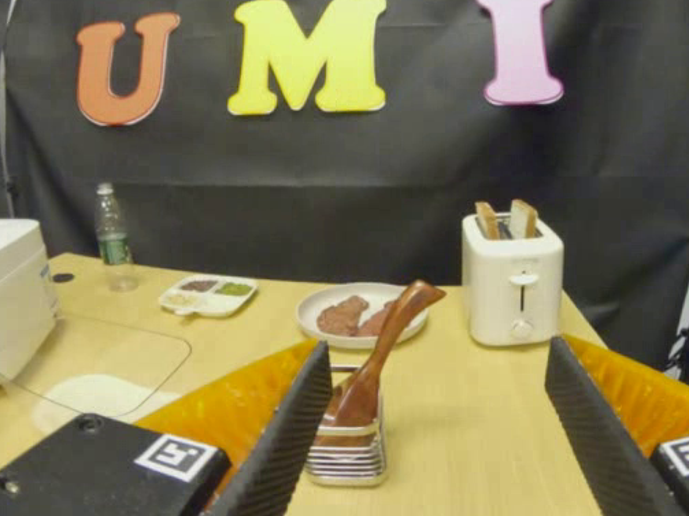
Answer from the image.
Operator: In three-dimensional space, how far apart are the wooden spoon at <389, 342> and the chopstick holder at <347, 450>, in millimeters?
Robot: Approximately 116 mm.
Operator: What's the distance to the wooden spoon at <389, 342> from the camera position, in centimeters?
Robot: The camera is 38.0 cm from the wooden spoon at <389, 342>.
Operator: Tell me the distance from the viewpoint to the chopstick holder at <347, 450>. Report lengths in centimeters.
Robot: Approximately 33.3 cm.
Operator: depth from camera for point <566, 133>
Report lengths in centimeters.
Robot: Depth: 79.5 cm.
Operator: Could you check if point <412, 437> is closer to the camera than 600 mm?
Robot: Yes
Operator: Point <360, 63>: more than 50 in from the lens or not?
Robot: No
